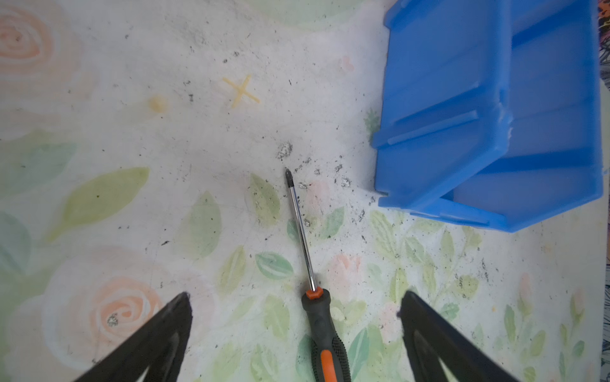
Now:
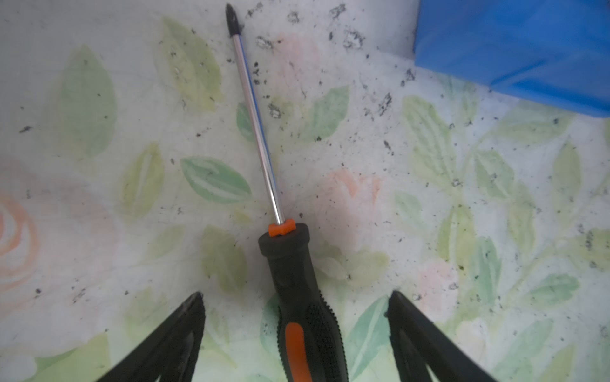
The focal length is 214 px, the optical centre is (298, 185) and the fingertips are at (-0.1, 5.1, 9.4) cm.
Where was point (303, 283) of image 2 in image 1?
[329, 325]
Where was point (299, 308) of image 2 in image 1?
[328, 340]
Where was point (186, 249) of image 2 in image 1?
[255, 311]
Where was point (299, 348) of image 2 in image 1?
[329, 366]
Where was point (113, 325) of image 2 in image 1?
[205, 371]
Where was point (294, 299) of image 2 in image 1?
[325, 335]
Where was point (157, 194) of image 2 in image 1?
[240, 277]
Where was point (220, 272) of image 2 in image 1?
[274, 324]
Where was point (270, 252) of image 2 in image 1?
[309, 308]
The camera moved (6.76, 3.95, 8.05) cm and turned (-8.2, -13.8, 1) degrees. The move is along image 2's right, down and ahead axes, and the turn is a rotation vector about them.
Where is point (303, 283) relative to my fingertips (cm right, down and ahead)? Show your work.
Same point in image 1: (329, 325)
Lens distortion: small
Corrected for the turn = (329, 325) rotated by (8.2, 13.8, -1) degrees = (382, 291)
Parallax in x = 382 - 303 = 79 px
Pixels from centre = 382 - 298 = 84 px
Depth = (focal length * move right - pixels from centre * move ahead) / parallax = (214 * 6.76 - 84 * 8.05) / 79 = (1446.64 - 676.2) / 79 = 770.44 / 79 = 9.8 cm
Right of the camera ≈ 0.2 cm
Down from the camera ≈ 4.2 cm
Offset = (right, down, depth) - fingertips = (0.2, 4.2, 9.8) - (-0.1, 5.1, 9.4) = (0.3, -0.9, 0.4) cm
Between the fingers? maybe
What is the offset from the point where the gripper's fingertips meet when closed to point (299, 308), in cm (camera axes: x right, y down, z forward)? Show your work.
Same point in image 1: (328, 340)
Lens distortion: small
Corrected for the turn = (328, 340) rotated by (8.2, 13.8, -1) degrees = (381, 304)
Parallax in x = 381 - 299 = 82 px
Pixels from centre = 381 - 298 = 83 px
Depth = (focal length * move right - pixels from centre * move ahead) / parallax = (214 * 6.76 - 83 * 8.05) / 82 = (1446.64 - 668.15) / 82 = 778.49 / 82 = 9.5 cm
Right of the camera ≈ 0.1 cm
Down from the camera ≈ 5.1 cm
Offset = (right, down, depth) - fingertips = (0.1, 5.1, 9.5) - (-0.1, 5.1, 9.4) = (0.2, 0.0, 0.1) cm
Between the fingers? yes
